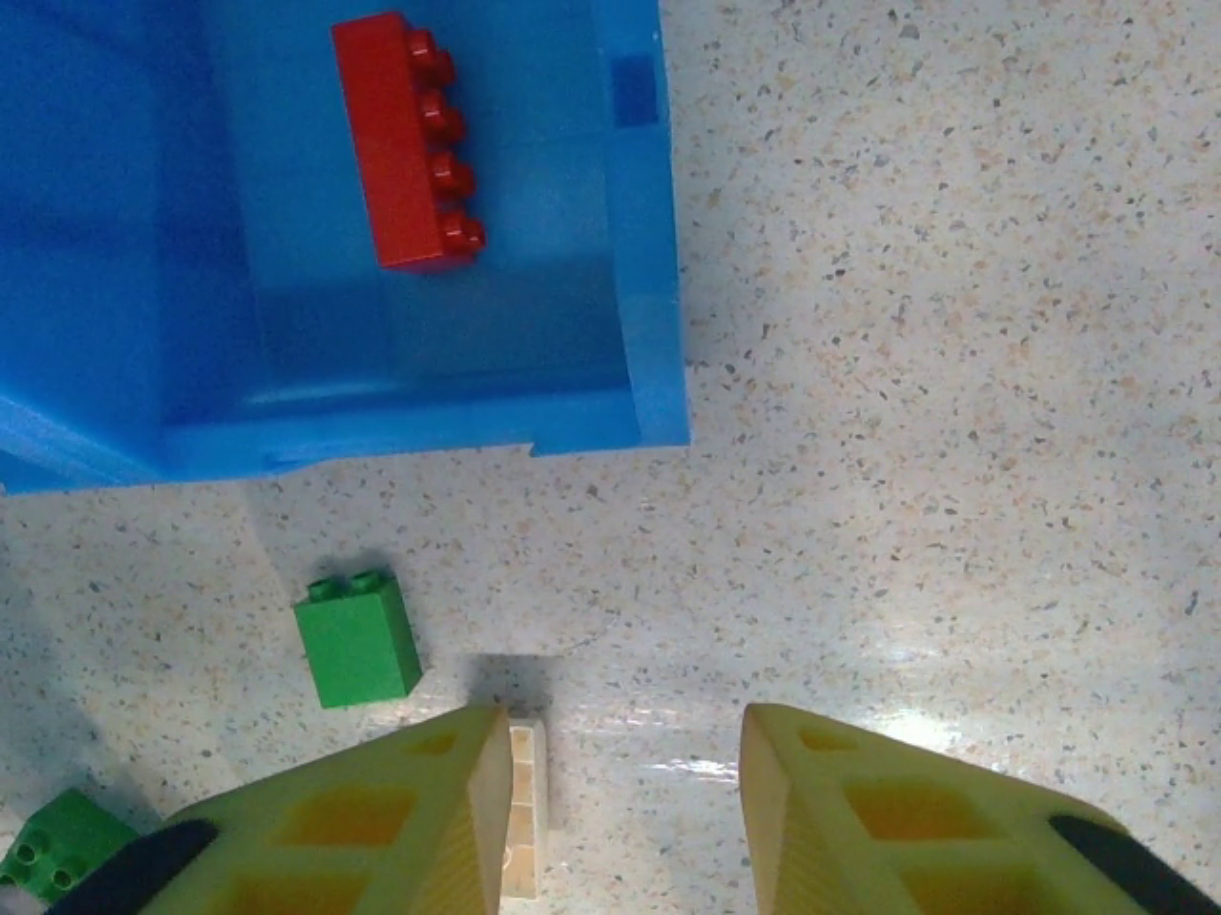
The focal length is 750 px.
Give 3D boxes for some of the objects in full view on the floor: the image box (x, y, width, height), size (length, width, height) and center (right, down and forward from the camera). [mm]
green toy block: [296, 570, 126, 139]; [42, 34, 15]; [-84, 60, 254] mm

